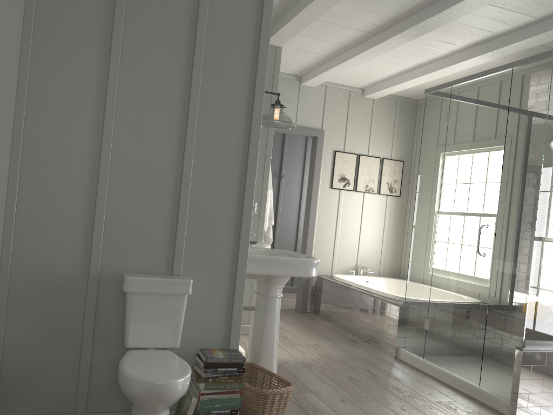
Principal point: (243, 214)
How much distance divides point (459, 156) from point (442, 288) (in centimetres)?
104

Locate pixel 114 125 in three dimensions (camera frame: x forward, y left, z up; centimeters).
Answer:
(230, 62, 43)

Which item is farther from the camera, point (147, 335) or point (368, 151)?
point (368, 151)

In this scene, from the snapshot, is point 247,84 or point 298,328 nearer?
point 247,84

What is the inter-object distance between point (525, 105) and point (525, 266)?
1069mm

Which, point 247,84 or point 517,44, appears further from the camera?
point 517,44

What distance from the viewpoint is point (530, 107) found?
316 centimetres

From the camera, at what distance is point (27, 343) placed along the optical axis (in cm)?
222

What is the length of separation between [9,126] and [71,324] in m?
0.95

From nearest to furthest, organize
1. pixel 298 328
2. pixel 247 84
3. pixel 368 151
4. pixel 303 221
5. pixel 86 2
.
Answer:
pixel 86 2 → pixel 247 84 → pixel 298 328 → pixel 368 151 → pixel 303 221

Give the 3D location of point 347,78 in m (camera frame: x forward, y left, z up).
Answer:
(5.52, -1.21, 1.58)

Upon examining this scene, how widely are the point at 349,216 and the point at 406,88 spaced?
1627 mm

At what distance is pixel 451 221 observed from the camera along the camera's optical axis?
12.3 ft

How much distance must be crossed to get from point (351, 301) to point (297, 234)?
7.60 feet

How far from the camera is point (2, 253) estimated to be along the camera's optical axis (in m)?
2.16

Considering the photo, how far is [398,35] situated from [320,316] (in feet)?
10.2

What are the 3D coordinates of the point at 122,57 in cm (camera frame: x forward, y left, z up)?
(230, 58, 76)

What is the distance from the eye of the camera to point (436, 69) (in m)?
4.65

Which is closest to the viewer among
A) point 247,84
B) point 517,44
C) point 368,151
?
point 247,84

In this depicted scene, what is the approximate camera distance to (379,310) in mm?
4434

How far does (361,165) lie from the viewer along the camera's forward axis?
19.3 ft

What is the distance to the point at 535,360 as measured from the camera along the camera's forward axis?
3.02 meters

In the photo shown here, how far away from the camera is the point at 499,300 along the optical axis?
3248 millimetres
